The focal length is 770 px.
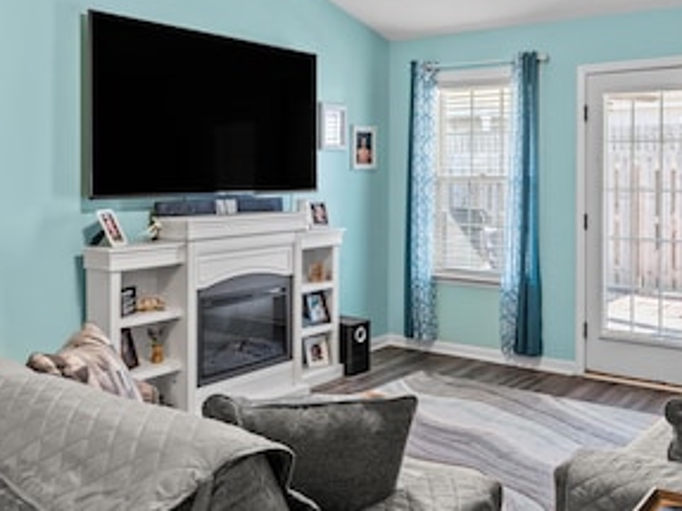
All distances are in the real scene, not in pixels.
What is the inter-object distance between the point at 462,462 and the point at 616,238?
202 cm

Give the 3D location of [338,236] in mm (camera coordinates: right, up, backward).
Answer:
(1, 142, -5178)

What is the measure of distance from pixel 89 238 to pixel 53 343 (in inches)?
21.1

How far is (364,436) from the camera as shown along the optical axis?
5.52ft

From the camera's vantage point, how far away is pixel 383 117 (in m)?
5.88

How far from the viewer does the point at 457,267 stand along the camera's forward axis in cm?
575

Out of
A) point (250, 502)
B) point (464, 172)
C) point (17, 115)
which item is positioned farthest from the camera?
point (464, 172)

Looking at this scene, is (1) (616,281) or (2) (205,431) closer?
(2) (205,431)

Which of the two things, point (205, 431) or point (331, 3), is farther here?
point (331, 3)

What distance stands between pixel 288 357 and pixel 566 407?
5.66ft

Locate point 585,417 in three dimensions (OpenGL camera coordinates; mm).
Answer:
(1363, -881, -4239)

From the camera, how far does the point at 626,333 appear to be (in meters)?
4.91

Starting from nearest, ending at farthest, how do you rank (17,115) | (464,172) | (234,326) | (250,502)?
(250,502), (17,115), (234,326), (464,172)

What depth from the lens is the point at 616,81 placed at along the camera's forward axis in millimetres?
4745

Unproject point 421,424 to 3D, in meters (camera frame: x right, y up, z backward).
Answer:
(0.45, -0.89, -4.22)

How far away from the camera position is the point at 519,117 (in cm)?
514

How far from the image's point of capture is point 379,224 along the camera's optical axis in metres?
5.95

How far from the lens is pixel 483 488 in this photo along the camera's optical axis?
1.81 meters

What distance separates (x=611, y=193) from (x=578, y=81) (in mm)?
779

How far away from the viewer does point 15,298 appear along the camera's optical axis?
386 centimetres

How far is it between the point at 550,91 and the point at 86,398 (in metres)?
4.23

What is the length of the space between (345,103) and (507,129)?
3.90 feet

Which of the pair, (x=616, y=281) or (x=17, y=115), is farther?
(x=616, y=281)
